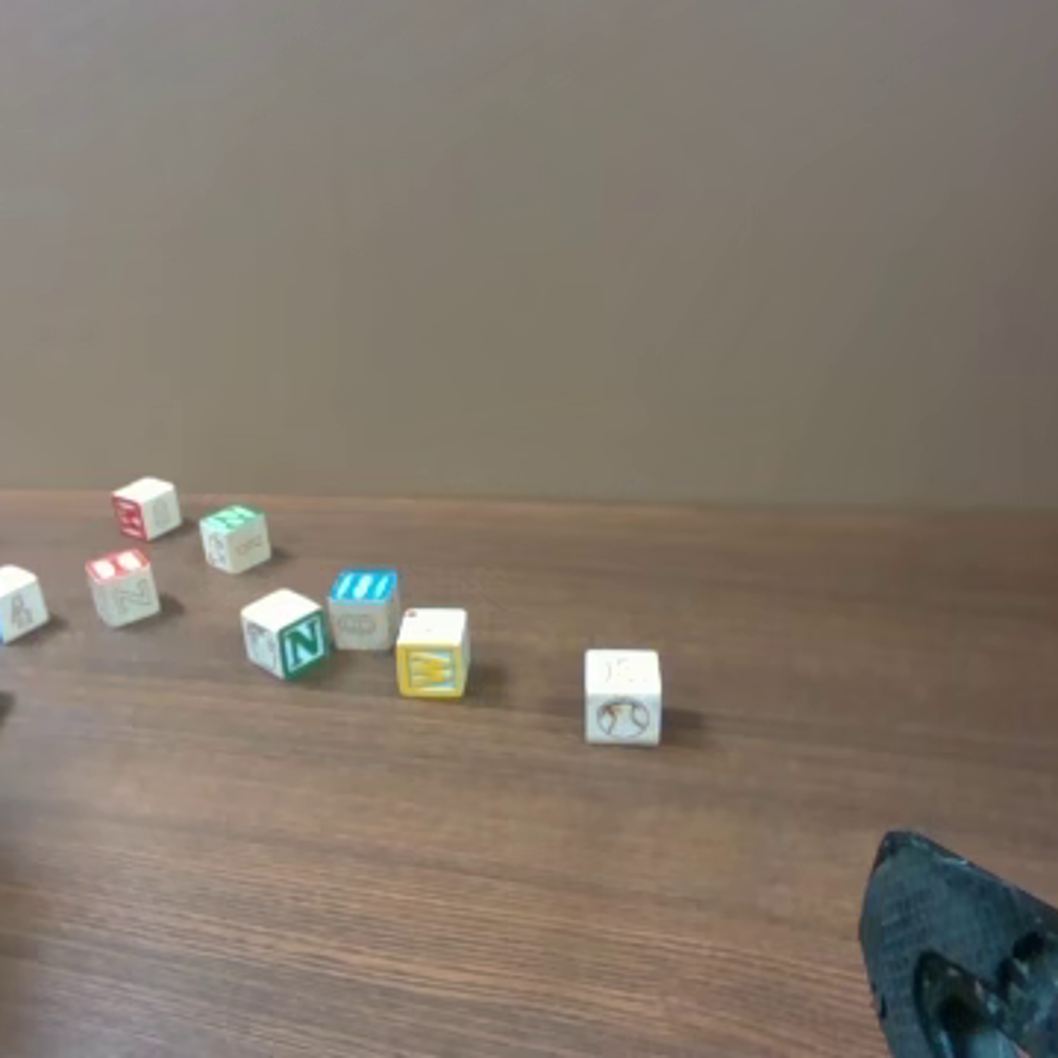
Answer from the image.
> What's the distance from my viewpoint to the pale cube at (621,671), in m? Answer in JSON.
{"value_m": 0.40}
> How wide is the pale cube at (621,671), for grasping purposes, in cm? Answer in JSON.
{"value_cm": 3}
